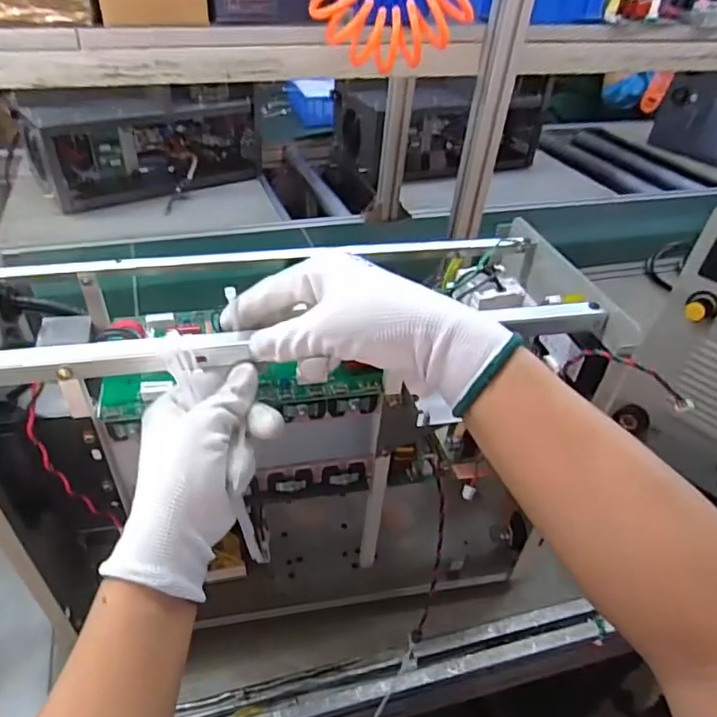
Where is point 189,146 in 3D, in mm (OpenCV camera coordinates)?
(-448, -536, 1476)

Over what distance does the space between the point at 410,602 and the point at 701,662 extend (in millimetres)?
311

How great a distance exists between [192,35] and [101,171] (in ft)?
2.277

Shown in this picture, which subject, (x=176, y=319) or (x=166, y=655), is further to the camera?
(x=176, y=319)

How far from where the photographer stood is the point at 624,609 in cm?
26.4

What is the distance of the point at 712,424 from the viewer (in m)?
0.653

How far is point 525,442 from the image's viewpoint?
0.931 ft

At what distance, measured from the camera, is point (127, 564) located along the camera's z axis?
0.895 feet

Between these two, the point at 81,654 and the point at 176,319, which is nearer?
the point at 81,654

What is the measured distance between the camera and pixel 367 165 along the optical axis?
151.6 centimetres

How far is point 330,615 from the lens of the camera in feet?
1.686

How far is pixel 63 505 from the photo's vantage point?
41.6 cm

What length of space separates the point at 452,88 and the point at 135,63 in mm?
920

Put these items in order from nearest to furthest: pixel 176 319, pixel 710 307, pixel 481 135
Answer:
1. pixel 176 319
2. pixel 710 307
3. pixel 481 135

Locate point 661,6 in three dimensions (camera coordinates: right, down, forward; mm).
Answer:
(476, -548, 997)

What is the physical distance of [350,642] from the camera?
1.627 feet

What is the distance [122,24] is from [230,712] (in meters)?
0.804

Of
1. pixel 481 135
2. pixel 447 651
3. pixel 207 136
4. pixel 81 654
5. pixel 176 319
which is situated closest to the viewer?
pixel 81 654

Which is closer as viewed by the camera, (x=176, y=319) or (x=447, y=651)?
(x=176, y=319)

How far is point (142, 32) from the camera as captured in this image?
0.735m

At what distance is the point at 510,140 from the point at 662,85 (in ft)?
2.717

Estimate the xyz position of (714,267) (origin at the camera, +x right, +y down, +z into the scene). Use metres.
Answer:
(0.362, -0.086, 0.608)

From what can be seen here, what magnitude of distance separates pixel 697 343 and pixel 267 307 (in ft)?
1.705
